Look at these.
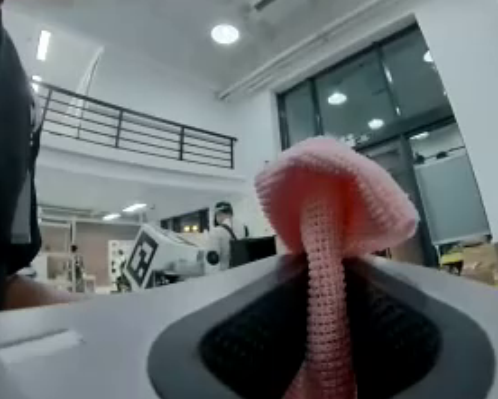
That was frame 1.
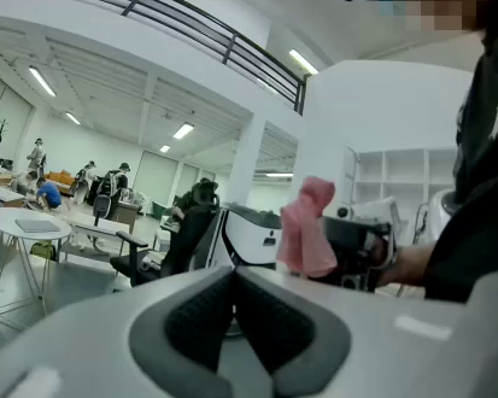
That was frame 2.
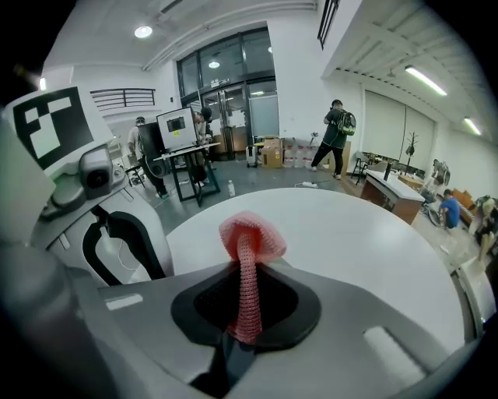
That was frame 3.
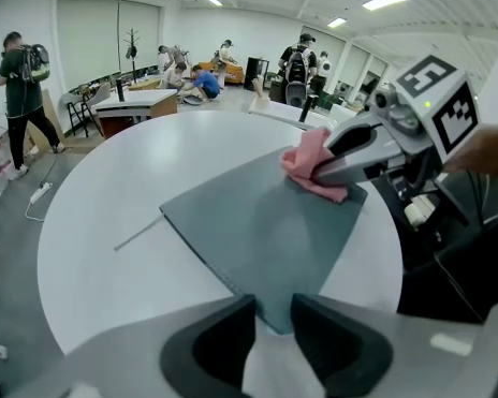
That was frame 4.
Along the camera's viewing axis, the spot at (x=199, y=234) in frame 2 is 129 cm out.
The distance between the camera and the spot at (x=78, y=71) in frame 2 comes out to 197 cm.
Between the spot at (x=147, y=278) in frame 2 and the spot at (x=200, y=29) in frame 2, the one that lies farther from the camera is the spot at (x=200, y=29) in frame 2.
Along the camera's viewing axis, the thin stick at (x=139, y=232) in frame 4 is 13 cm out.
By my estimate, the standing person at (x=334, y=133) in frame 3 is 183 cm from the camera.
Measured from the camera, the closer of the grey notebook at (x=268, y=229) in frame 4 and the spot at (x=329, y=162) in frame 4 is the grey notebook at (x=268, y=229) in frame 4.
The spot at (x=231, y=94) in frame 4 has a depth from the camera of 427 cm.
